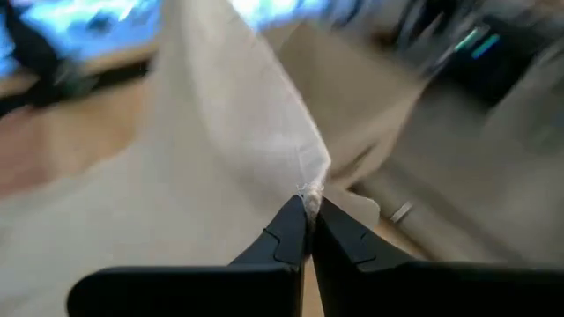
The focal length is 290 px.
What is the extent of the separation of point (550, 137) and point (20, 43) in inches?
110.26

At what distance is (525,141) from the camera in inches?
76.81

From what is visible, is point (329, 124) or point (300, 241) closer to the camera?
point (300, 241)

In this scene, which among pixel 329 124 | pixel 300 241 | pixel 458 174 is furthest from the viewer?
pixel 458 174

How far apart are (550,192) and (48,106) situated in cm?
238.6

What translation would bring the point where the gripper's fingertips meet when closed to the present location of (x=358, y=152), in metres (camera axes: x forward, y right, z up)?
(0.367, 0.116, 0.029)

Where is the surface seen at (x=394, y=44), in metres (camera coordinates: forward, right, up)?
(2.631, 1.039, 1.063)

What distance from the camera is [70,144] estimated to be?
0.580 meters

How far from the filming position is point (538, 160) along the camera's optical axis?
1840 mm

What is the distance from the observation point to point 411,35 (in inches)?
106.07

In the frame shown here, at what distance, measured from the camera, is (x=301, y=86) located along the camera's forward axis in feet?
2.220

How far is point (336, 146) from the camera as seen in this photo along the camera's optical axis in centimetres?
41.6

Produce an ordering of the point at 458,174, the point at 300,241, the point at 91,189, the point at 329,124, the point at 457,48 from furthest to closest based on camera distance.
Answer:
the point at 457,48 → the point at 458,174 → the point at 329,124 → the point at 91,189 → the point at 300,241

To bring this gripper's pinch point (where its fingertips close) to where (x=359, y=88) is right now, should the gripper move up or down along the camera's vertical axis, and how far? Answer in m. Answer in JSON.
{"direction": "up", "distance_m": 0.163}

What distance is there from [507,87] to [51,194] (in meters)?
2.815

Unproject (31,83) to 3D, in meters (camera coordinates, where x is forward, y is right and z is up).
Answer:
(0.669, -0.594, 0.180)

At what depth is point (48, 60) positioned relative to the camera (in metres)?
0.590

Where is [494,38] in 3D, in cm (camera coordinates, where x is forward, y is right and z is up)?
(216.1, 162.6, 92.5)

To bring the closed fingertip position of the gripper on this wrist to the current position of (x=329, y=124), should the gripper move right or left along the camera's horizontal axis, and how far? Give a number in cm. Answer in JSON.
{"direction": "right", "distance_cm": 9.6}

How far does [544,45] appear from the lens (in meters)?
1.964

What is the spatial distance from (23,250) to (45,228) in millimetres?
39

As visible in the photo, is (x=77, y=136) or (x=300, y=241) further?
(x=77, y=136)

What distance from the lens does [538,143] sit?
1.946m

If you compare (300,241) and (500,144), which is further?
(500,144)

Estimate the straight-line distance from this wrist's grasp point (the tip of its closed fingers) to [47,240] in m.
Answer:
0.518

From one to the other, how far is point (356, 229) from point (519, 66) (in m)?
2.766

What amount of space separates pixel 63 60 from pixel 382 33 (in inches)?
101.36
